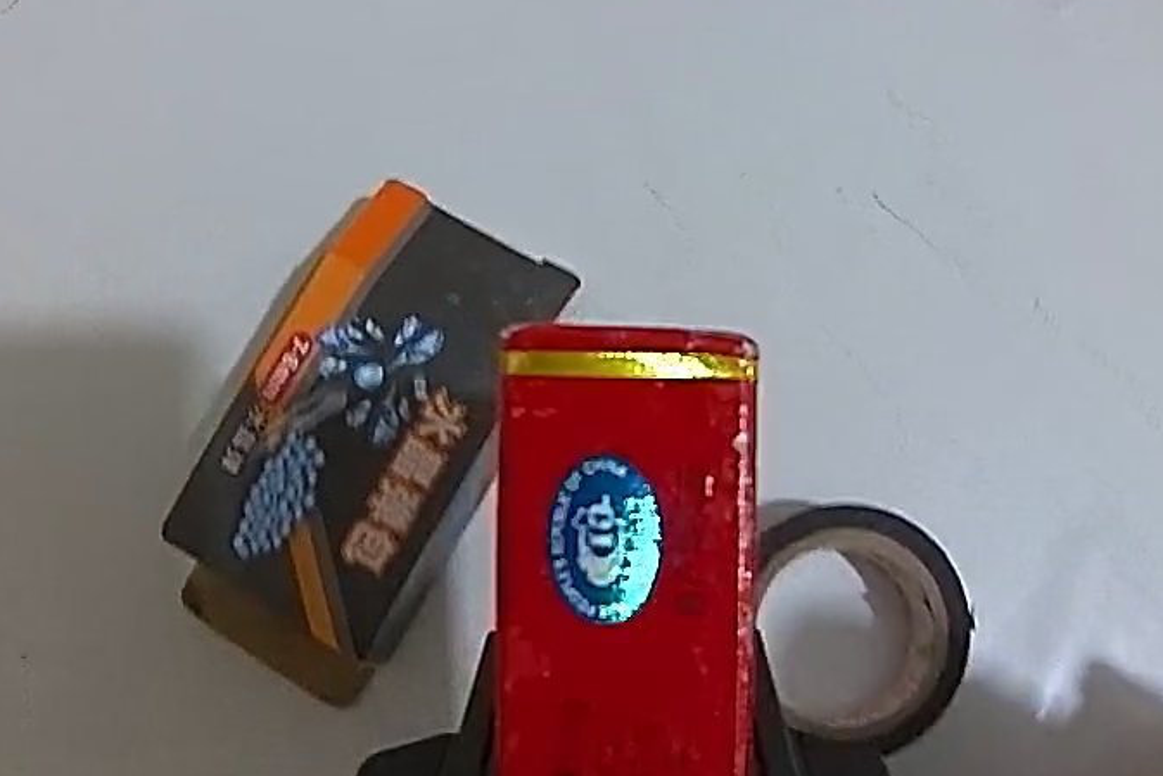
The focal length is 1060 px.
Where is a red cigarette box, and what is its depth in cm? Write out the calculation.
Location: (624, 704)
Opposite edges: (493, 753), (750, 773)
Size in pixels = √((750 - 493)² + (773 - 753)²) = 258 px
True size ≈ 2.2 cm
Distance from the camera = focal length · true size / size in pixels = 1060 · 2.2 / 258 = 9.0 cm
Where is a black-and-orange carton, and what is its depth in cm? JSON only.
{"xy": [353, 460], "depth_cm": 20.1}
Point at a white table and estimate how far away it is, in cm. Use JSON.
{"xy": [802, 11], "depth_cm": 25.8}
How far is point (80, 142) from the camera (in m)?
0.243
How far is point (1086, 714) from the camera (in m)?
0.221
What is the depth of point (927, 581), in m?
0.208
